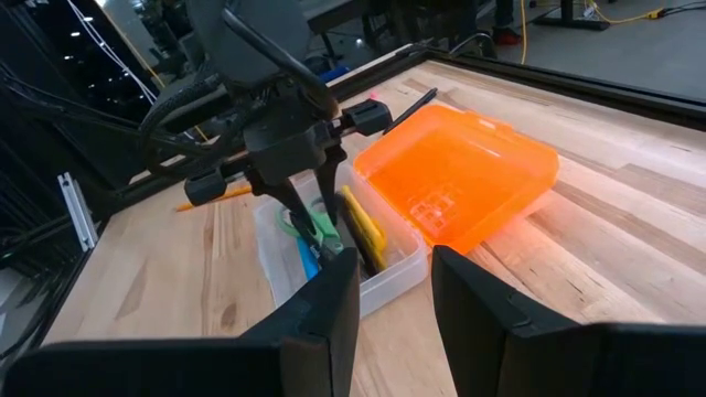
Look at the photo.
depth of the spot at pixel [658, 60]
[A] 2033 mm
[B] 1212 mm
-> A
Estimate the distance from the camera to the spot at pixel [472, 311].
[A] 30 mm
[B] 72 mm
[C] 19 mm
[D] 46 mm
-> B
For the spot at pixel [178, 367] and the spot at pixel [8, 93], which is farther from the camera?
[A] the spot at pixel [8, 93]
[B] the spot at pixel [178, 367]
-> A
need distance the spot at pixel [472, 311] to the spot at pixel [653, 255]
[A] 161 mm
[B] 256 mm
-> B
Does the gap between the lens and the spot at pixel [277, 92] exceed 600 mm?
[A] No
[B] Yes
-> A
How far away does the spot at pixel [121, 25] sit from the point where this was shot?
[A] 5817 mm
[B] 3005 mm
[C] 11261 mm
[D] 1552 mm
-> B
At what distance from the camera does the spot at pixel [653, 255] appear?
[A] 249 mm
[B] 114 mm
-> A
